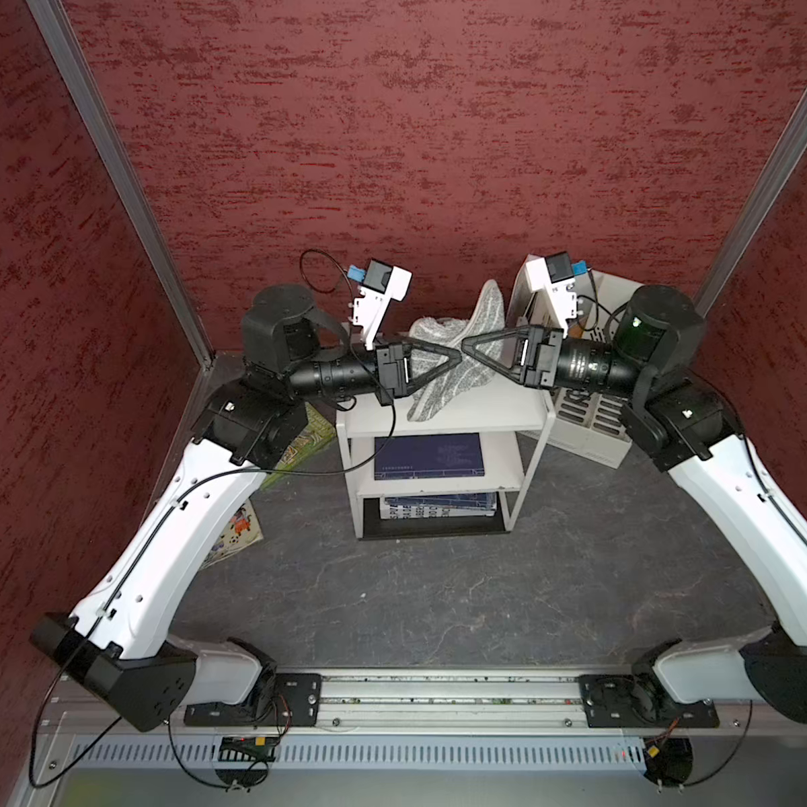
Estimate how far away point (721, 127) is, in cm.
85.0
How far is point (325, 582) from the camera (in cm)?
87.3
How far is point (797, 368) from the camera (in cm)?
86.7
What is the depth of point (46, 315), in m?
0.734
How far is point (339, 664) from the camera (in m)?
0.791
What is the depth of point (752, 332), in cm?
98.4
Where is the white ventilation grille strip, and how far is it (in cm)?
(300, 753), 71.5 cm
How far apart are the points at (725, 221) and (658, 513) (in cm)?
60.4
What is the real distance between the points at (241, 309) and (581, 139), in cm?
81.3
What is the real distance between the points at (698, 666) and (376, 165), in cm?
91.0
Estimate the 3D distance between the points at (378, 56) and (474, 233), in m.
0.362
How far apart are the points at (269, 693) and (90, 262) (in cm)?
75.4
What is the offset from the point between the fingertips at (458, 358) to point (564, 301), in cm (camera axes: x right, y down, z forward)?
11.4, -6.1, -2.0
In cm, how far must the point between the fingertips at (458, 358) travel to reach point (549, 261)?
14.2
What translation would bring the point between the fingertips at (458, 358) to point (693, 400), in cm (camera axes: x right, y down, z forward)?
22.2, 4.7, -7.8
